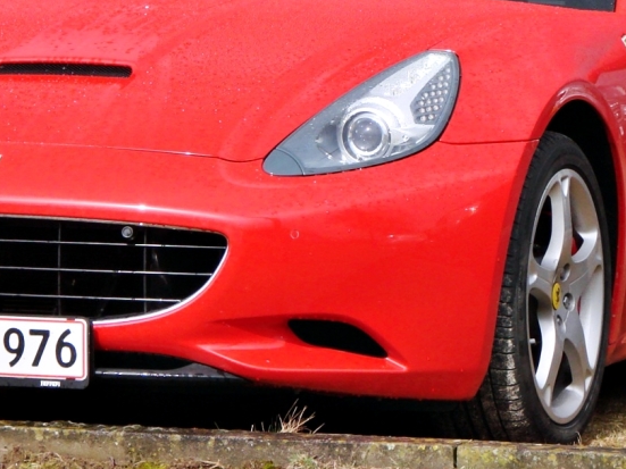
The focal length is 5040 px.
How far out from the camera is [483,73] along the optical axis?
10052 millimetres

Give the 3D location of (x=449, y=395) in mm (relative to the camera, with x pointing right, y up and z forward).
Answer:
(266, -315, 9837)

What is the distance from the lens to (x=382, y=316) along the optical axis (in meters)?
9.62

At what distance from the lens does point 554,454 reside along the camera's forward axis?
9151mm

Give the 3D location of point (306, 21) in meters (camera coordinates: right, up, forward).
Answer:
(-0.01, 0.45, 10.62)

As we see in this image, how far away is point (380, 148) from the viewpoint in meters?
9.73

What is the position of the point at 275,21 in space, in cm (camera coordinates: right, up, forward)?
(-8, 45, 1064)

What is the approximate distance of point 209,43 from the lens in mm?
10439

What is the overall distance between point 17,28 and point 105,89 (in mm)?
748

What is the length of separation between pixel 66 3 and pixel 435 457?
88.8 inches

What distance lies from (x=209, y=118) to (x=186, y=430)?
68 centimetres

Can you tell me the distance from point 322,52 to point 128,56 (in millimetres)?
407

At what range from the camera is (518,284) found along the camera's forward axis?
32.5ft

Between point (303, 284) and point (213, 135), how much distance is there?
0.41 metres

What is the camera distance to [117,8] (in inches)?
434

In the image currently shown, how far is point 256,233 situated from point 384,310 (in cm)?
36

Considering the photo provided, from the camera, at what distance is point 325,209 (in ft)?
31.1

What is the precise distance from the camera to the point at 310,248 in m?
9.46
